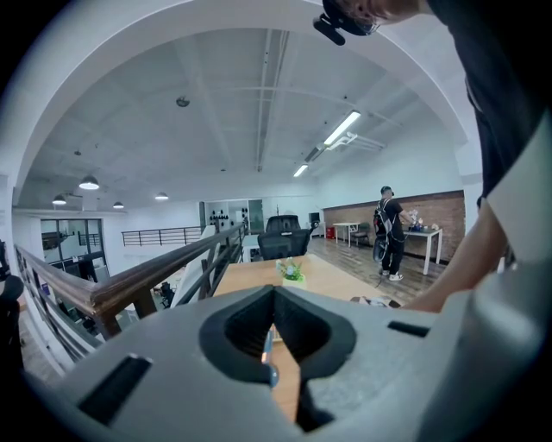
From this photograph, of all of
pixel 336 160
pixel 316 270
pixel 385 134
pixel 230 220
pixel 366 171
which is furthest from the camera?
pixel 230 220

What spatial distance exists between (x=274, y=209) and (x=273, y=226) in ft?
14.20

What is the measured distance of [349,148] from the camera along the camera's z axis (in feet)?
11.31

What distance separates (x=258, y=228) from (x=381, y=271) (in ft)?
14.76

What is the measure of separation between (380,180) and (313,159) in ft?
6.70

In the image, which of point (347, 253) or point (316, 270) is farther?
point (347, 253)

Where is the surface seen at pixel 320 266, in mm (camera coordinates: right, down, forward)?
(327, 334, 899)

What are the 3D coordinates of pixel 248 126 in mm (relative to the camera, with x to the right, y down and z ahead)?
(-687, -2409, 2853)

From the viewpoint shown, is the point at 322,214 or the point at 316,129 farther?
the point at 322,214

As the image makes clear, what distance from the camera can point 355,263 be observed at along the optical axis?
255.5 cm

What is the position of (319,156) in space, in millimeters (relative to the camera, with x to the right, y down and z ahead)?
(1545, -2276, 4203)

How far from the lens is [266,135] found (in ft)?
10.13

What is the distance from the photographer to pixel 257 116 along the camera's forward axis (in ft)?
8.30

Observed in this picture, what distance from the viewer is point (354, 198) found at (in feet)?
13.11

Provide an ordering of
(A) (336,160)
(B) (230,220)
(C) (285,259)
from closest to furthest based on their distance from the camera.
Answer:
(C) (285,259)
(A) (336,160)
(B) (230,220)

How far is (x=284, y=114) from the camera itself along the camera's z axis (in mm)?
2464

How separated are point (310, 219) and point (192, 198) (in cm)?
517.1

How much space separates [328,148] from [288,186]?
2797 millimetres

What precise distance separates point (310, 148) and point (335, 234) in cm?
342.3

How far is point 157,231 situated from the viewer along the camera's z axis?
14.628 feet

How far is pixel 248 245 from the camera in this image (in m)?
2.10

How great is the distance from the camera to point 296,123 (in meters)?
2.78

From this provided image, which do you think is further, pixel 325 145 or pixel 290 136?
pixel 290 136
